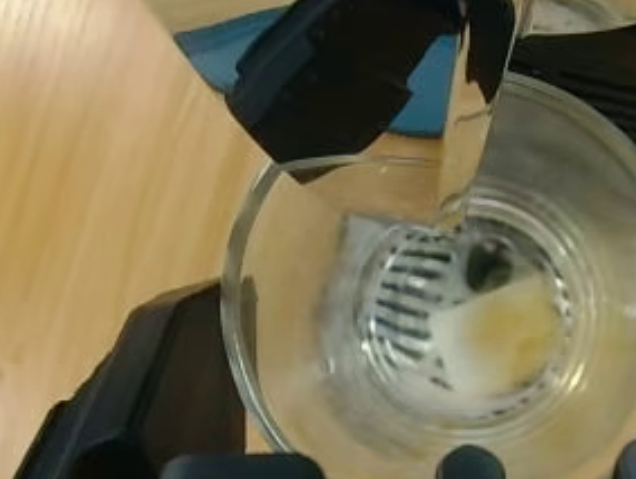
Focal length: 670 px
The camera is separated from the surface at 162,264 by 243 millimetres.
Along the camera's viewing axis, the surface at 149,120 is 254 millimetres out.
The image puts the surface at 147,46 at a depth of 259 millimetres.
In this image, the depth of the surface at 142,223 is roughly 248 millimetres.
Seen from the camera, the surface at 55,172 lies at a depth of 262 millimetres.
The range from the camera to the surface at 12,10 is 279 millimetres.
